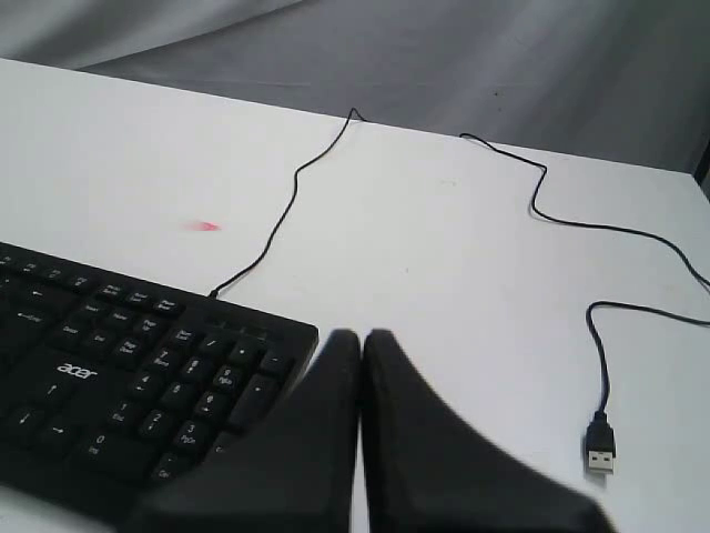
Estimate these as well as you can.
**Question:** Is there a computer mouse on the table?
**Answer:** No, there isn't one.

**Question:** Does the spot at pixel (40, 434) or the spot at pixel (568, 355) sit farther from the camera?
**Answer:** spot at pixel (568, 355)

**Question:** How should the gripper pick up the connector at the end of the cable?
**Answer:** Grip it gently by its black plastic housing rather than pulling on the thin cable or pinching the metal end.

**Question:** Using depth, how far is the spot at pixel (568, 355) from the loose USB plug @ (600, 442), in centimeters? Just the number.
**Answer:** 7.5

**Question:** Along the viewing direction, how far away is the loose USB plug @ (600, 442), in centimeters? Just the number.
**Answer:** 31.5

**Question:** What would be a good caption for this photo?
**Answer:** A black wired keyboard rests on a white table with its cable trailing across the surface.

**Question:** Give an estimate of the distance between the spot at pixel (40, 434) and the spot at pixel (475, 342). Use centimeters. Just the number.
**Answer:** 26.4

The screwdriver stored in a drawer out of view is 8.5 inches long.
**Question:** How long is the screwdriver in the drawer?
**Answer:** 8.5 inches

